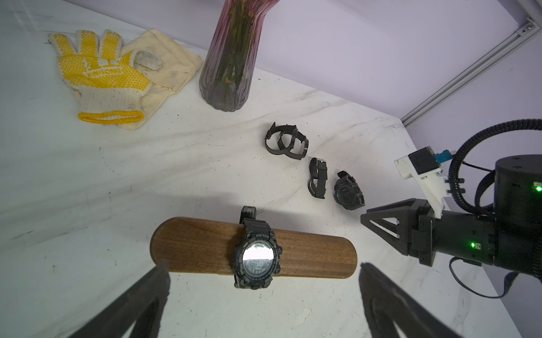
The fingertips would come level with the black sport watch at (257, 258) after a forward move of 0.073 m.
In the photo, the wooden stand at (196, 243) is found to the left of the gripper.
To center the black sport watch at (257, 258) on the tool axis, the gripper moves 0.010 m to the left and 0.080 m down.
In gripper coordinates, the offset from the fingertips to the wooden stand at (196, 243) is 0.071 m to the left, 0.064 m down and 0.077 m forward.
